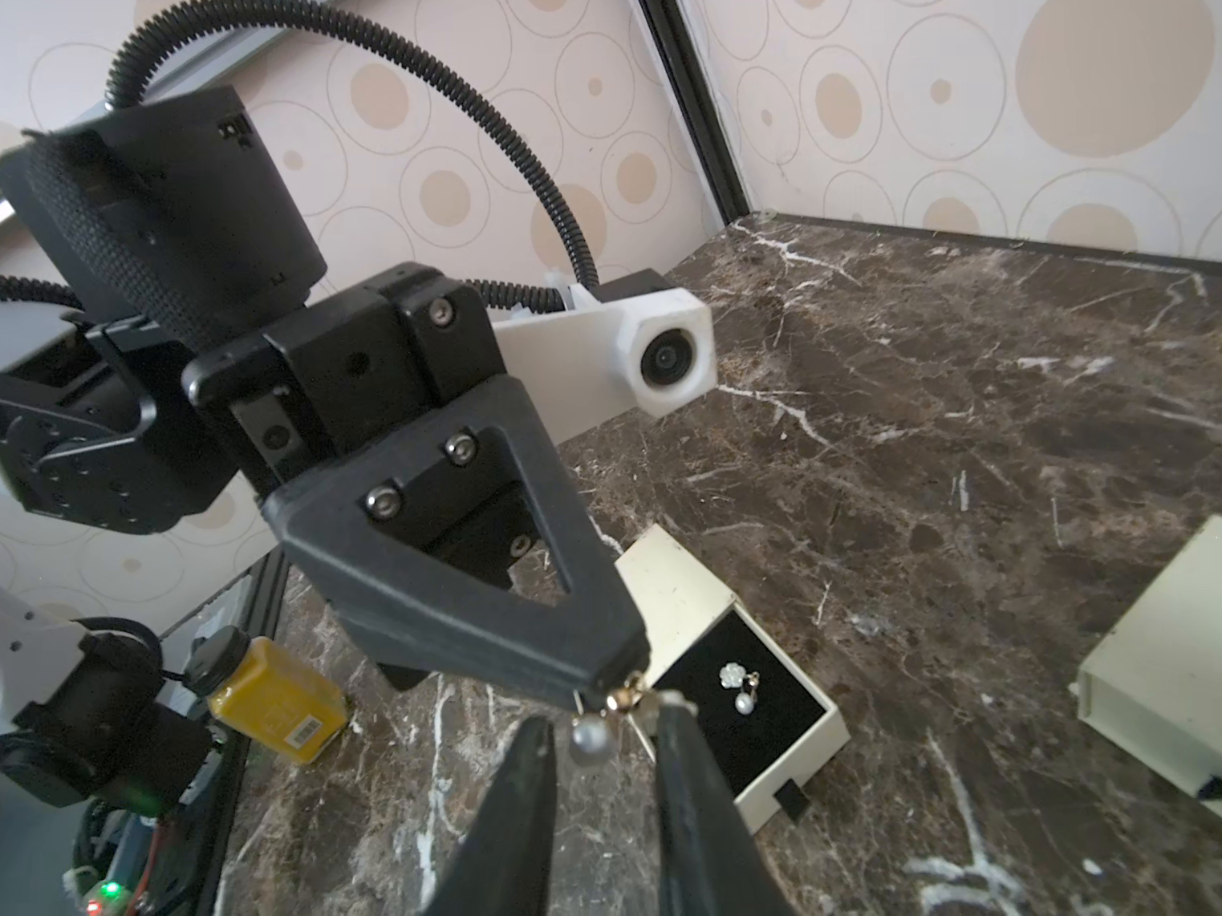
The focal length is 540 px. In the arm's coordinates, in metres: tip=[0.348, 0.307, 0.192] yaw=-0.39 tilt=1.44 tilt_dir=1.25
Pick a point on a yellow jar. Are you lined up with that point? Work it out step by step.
Yellow jar: pixel (262, 690)
Going straight down, the gripper lands at: (608, 739)
Error right in the picture ≈ -0.324 m
Error up in the picture ≈ 0.157 m
Picture right, in the arm's axes = (cos(yaw), sin(yaw)) = (cos(-0.39), sin(-0.39)) = (0.925, -0.380)
Picture up, in the arm's axes = (-sin(yaw), cos(yaw)) = (0.380, 0.925)
Move = error right * picture right + error up * picture up = -0.324 * (0.925, -0.380) + 0.157 * (0.380, 0.925) = (-0.240, 0.268) m
New position = tip + move = (0.348, 0.307) + (-0.240, 0.268) = (0.108, 0.575) m
Distance to move = sqrt((-0.240)^2 + 0.268^2) = 0.360 m
Lined up (within 0.02 m)? 0.360 >= 0.02, so no
